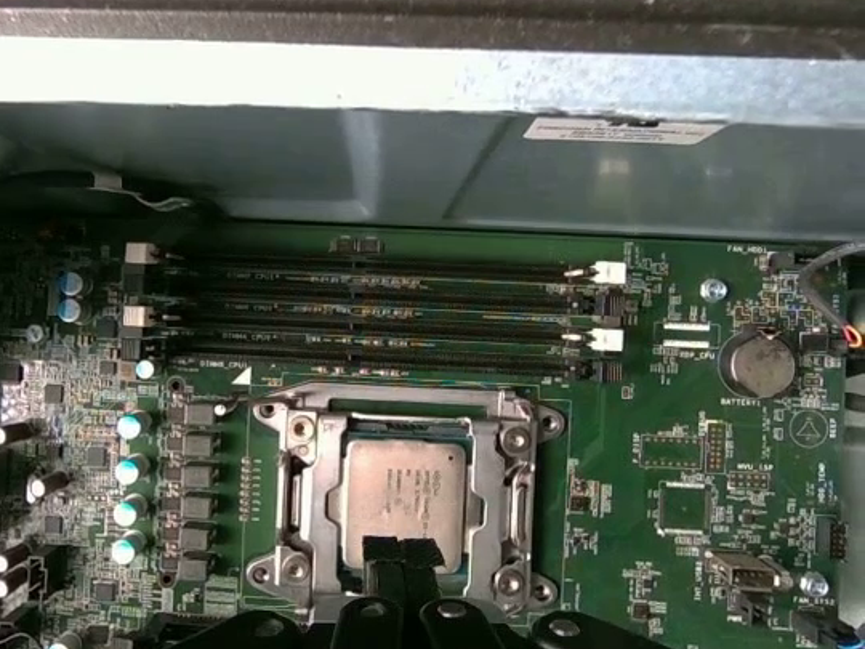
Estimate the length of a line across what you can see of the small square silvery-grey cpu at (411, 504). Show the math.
Physical size ≈ 3.9 cm
Opposite edges: (342, 502), (464, 507)
Apparent size = sqrt((464 - 342)^2 + (507 - 502)^2) = 122 px
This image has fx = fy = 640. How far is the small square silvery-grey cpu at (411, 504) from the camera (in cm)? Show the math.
Distance from the camera = focal length * physical size / apparent size = 640 * 3.9 / 122 = 20.5 cm
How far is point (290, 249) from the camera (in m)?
0.216
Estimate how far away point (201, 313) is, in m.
0.215
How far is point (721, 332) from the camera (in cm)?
20.8
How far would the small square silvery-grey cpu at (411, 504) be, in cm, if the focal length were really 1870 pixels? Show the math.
Distance from the camera = focal length * physical size / apparent size = 1870 * 3.9 / 122 = 59.8 cm
